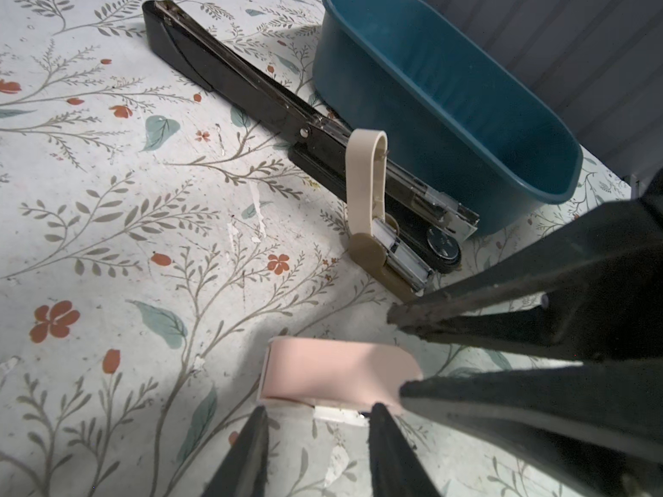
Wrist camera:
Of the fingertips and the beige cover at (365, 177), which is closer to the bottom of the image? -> The fingertips.
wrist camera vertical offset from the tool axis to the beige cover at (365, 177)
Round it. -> 5 centimeters up.
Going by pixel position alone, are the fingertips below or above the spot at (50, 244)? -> Below.
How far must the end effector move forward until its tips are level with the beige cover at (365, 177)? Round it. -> ~9 centimeters.
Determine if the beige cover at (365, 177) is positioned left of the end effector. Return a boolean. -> False
